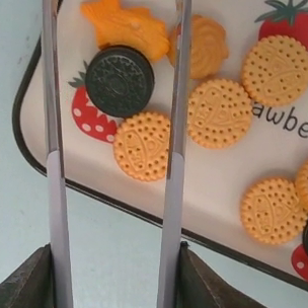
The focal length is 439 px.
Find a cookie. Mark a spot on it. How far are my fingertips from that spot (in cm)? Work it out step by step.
Where the fingertips would meet: at (115, 258), depth: about 14.9 cm
Cookie: at (142, 147), depth: about 30.2 cm
Forward = object depth - fingertip depth = 30.2 - 14.9 = 15.3 cm
Right of the fingertips: about 1.7 cm
Down from the fingertips: about -5.9 cm
Total distance = sqrt(forward^2 + right^2 + down^2) = sqrt(15.3^2 + 1.7^2 + (-5.9)^2) = 16.5 cm
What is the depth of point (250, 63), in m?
0.29
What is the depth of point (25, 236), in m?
0.33
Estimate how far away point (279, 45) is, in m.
0.29
